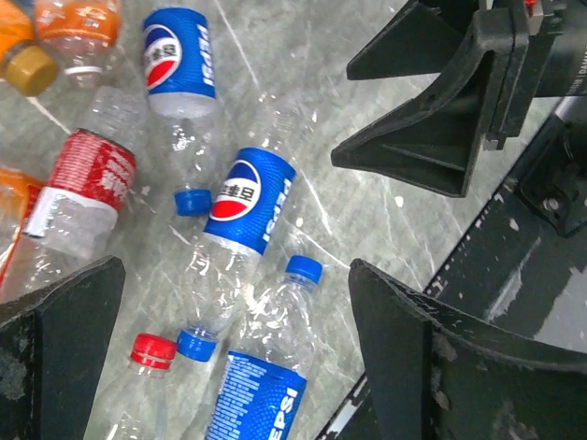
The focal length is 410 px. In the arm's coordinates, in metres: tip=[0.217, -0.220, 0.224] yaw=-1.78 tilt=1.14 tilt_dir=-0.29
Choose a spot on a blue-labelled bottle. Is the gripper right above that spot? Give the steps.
Blue-labelled bottle: pixel (273, 350)
Spot straight below the gripper: (202, 293)
Gap right in the image ≈ 0.062 m
Gap up in the image ≈ -0.044 m
Image right, in the arm's axes = (cos(yaw), sin(yaw)) = (cos(-1.78), sin(-1.78)) = (-0.208, -0.978)
Image up, in the arm's axes = (-sin(yaw), cos(yaw)) = (0.978, -0.208)
Move = gap right × image right + gap up × image up = 0.062 × (-0.208, -0.978) + (-0.044) × (0.978, -0.208) = (-0.056, -0.051) m
Target = tip + move = (0.217, -0.220) + (-0.056, -0.051) = (0.161, -0.271) m
Distance to move = √((-0.056)² + (-0.051)²) = 0.076 m
Lined up (within 0.02 m)? 0.076 ≥ 0.02, so no
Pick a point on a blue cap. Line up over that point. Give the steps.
Blue cap: pixel (303, 266)
Spot straight below the gripper: (202, 293)
Gap right in the image ≈ 0.084 m
Gap up in the image ≈ 0.025 m
Image right, in the arm's axes = (cos(yaw), sin(yaw)) = (cos(-1.78), sin(-1.78)) = (-0.208, -0.978)
Image up, in the arm's axes = (-sin(yaw), cos(yaw)) = (0.978, -0.208)
Move = gap right × image right + gap up × image up = 0.084 × (-0.208, -0.978) + 0.025 × (0.978, -0.208) = (0.007, -0.087) m
Target = tip + move = (0.217, -0.220) + (0.007, -0.087) = (0.224, -0.307) m
Distance to move = √(0.007² + (-0.087)²) = 0.087 m
Lined up before moving (within 0.02 m)? 0.087 ≥ 0.02, so no
